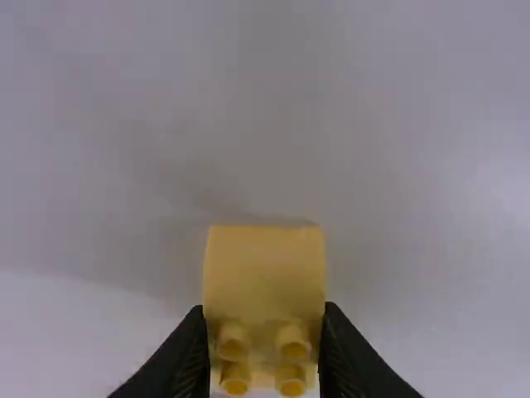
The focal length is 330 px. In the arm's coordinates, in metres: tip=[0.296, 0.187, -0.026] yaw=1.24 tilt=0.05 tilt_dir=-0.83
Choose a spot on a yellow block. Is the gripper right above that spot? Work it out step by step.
Yellow block: pixel (265, 269)
Spot straight below the gripper: (268, 322)
Offset right in the image ≈ 0.000 m
Offset up in the image ≈ 0.021 m
Image right, in the arm's axes = (cos(yaw), sin(yaw)) = (cos(1.24), sin(1.24)) = (0.325, 0.946)
Image up, in the arm's axes = (-sin(yaw), cos(yaw)) = (-0.946, 0.325)
Move = offset right * image right + offset up * image up = 0.000 * (0.325, 0.946) + 0.021 * (-0.946, 0.325) = (-0.020, 0.007) m
Goal = tip + move = (0.296, 0.187) + (-0.020, 0.007) = (0.276, 0.194) m
Distance to move = sqrt((-0.020)^2 + 0.007^2) = 0.021 m
Lined up (within 0.02 m)? 0.021 >= 0.02, so no
